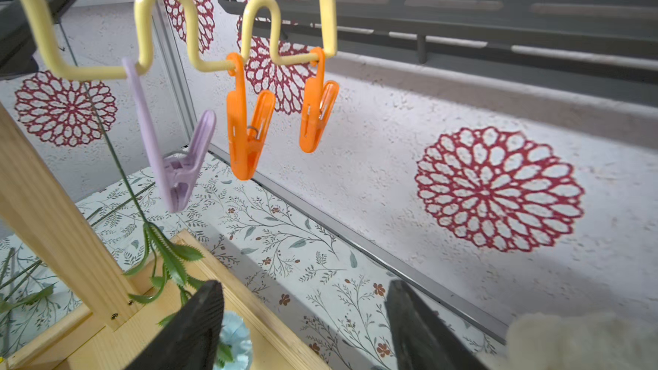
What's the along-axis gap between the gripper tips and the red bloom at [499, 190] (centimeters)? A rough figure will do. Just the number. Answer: 19
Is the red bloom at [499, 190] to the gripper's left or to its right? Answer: right
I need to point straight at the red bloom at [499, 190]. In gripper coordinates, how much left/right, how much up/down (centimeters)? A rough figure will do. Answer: right 24 / down 9
